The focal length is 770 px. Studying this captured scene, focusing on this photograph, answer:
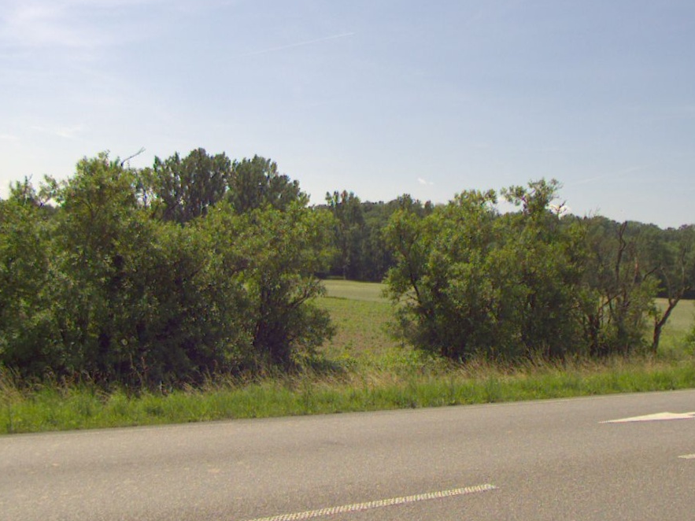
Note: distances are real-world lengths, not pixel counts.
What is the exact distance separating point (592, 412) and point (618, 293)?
18929 millimetres

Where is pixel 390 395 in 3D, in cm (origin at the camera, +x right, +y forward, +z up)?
(64, 1179, -198)

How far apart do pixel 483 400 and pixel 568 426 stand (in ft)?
7.29

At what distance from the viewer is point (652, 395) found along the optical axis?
515 inches

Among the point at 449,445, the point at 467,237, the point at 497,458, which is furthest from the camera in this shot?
the point at 467,237

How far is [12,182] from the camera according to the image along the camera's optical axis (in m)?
17.2

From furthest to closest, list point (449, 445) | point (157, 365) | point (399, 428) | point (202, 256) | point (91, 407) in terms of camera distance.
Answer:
point (202, 256) > point (157, 365) > point (91, 407) > point (399, 428) > point (449, 445)

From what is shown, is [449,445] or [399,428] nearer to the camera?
[449,445]

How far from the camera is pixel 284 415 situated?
944cm

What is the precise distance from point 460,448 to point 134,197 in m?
12.2

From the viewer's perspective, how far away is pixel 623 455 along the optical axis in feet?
25.6

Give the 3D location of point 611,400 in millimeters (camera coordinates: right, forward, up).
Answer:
(4085, 12297, -2097)

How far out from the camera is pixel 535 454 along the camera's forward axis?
767 cm

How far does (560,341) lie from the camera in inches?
966

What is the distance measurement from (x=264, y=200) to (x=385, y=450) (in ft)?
45.7

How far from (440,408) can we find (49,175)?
938 cm

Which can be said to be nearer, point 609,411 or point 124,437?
point 124,437

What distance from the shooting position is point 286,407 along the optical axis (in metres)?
10.3

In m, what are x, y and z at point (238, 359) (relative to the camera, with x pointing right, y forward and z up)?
(-2.61, 18.32, -2.27)

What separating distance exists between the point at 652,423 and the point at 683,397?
11.0 ft

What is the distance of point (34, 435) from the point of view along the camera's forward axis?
7.72m

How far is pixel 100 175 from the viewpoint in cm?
1518

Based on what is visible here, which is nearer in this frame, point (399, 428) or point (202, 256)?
point (399, 428)
